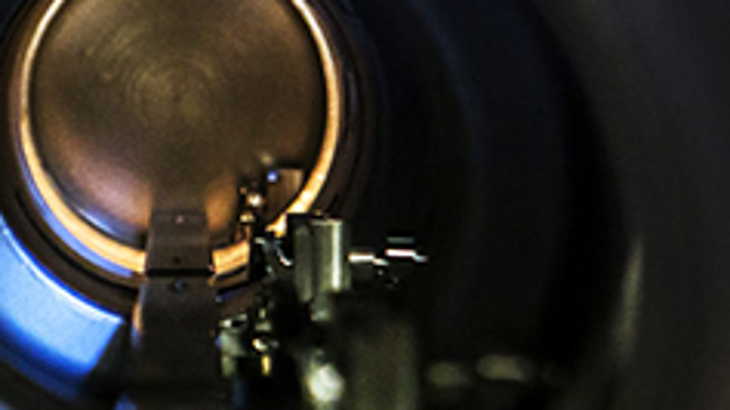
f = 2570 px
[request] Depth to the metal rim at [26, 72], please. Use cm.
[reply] approx. 30.6 cm
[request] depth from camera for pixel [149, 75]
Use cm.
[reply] approx. 32.1 cm
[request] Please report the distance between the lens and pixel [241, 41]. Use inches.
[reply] approx. 12.7 in
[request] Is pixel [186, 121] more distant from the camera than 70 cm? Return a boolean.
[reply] false
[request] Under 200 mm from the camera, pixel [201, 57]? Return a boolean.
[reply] false
